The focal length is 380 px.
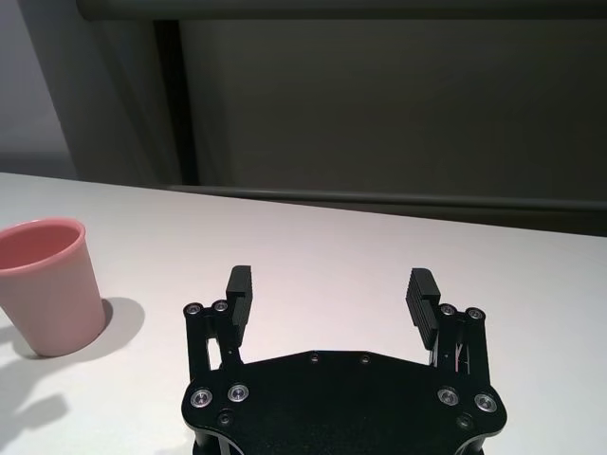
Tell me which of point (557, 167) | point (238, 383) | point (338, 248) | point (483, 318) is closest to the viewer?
point (238, 383)

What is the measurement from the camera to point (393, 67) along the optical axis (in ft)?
2.638

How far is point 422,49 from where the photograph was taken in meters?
0.780

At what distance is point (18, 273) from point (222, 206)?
0.879 feet

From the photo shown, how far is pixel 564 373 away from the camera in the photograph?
0.253 m

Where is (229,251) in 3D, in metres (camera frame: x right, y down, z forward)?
(-0.078, 0.021, 0.385)

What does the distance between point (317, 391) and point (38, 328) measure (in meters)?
0.236

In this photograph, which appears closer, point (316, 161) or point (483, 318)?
point (483, 318)

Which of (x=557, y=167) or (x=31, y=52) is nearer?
(x=31, y=52)

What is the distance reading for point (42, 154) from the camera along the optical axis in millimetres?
606

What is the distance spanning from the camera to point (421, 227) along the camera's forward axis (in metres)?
0.425

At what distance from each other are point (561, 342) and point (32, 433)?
360 millimetres

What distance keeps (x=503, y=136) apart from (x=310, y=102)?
1.473 feet

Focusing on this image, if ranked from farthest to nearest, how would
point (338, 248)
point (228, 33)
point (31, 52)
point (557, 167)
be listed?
point (557, 167), point (228, 33), point (31, 52), point (338, 248)

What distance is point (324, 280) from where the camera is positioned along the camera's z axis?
34.5 centimetres

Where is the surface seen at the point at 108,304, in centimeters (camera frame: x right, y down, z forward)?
(-16.8, 6.2, 31.7)

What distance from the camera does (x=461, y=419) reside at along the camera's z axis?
0.098 m

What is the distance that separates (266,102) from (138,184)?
34.3cm

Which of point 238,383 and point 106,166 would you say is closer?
point 238,383

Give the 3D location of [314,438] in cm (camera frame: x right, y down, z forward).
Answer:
(0.2, 5.2, 9.3)

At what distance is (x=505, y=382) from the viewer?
0.248 metres

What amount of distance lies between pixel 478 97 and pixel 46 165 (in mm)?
855

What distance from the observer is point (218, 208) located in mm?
470
